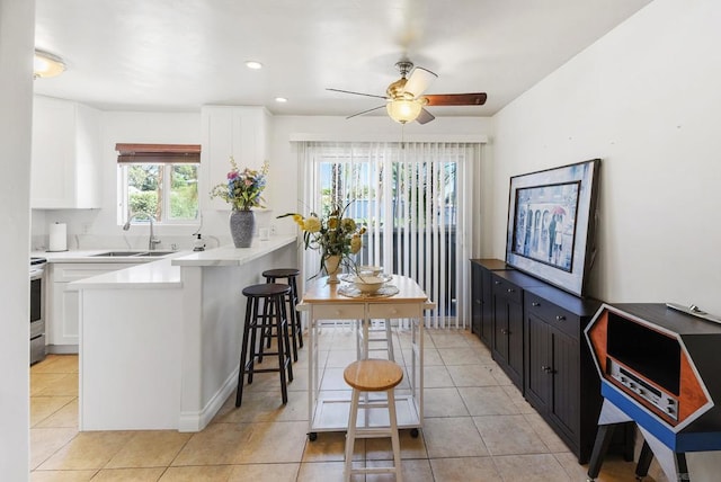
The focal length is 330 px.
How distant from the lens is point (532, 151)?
124 inches

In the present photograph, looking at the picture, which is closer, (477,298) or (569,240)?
(569,240)

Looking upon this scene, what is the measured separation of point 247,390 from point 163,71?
108 inches

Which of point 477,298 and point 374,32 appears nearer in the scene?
point 374,32

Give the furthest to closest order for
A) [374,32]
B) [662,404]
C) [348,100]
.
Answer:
[348,100] > [374,32] > [662,404]

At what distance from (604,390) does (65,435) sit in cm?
319

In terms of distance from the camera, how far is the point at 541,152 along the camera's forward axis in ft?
9.80

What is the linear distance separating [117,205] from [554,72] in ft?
15.6

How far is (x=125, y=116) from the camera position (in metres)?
3.93

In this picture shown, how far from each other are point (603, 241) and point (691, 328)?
988 mm

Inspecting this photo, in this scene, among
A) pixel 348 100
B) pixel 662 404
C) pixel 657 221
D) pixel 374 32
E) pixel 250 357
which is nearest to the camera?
pixel 662 404

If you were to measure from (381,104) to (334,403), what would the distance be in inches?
114

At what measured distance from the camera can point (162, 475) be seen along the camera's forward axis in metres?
1.82

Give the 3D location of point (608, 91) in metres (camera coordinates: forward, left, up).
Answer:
(2.18, -1.62, 0.97)

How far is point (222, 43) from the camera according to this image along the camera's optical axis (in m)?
2.37

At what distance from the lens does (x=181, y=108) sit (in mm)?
3805

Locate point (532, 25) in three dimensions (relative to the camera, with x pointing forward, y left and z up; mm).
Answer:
(2129, -1095, 1374)

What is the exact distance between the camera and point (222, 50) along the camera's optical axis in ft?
8.09

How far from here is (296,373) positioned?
3006 millimetres

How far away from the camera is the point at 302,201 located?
4.03m

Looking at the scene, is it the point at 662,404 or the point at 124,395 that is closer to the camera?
the point at 662,404

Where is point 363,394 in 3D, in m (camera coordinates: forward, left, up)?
(2.52, -0.02, -1.16)

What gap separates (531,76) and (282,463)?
3460 mm
